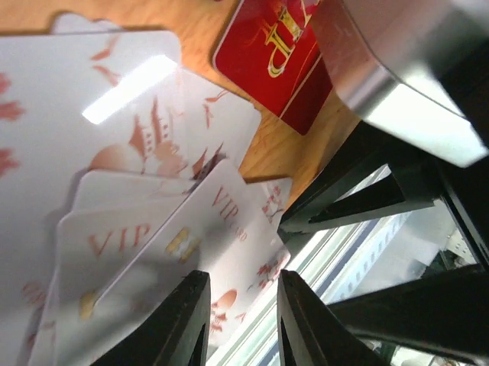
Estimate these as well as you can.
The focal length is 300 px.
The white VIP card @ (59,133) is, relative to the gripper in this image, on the left.
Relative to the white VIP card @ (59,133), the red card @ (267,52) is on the right in the image.
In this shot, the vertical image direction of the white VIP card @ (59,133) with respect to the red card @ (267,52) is down.
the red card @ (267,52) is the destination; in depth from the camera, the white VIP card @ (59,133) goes farther
